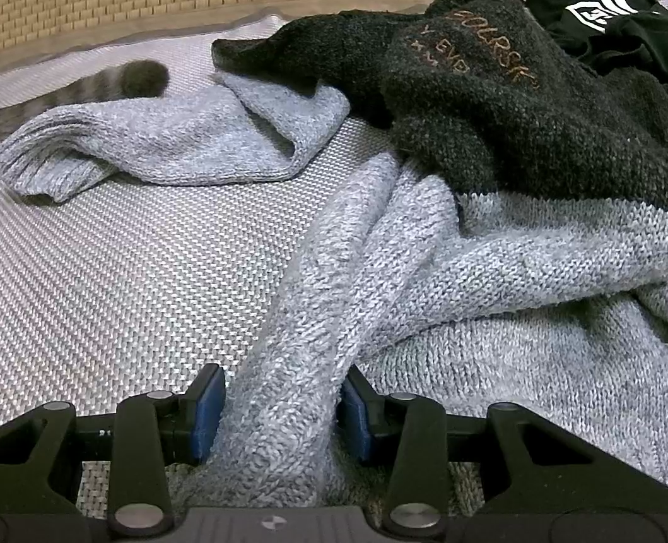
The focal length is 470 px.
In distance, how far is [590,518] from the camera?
58mm

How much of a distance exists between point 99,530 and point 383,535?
0.042m

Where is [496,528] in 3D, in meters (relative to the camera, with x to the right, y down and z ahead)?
(0.025, 0.038, 0.059)

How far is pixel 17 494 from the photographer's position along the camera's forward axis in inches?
2.26

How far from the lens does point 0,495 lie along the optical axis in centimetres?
5.6

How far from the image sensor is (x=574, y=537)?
2.13 inches

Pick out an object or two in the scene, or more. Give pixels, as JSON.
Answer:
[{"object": "grey woven mat", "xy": [35, 297]}, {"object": "dark charcoal sweater", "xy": [540, 114]}, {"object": "light grey knit sweater", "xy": [508, 297]}, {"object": "grey sleeve", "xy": [161, 146]}]

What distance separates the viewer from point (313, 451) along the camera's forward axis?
111 millimetres

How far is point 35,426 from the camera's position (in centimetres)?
8.0

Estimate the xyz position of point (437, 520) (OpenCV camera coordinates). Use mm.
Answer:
(17, 38, 63)

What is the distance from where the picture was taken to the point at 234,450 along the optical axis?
10.7cm

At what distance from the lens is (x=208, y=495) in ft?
0.323
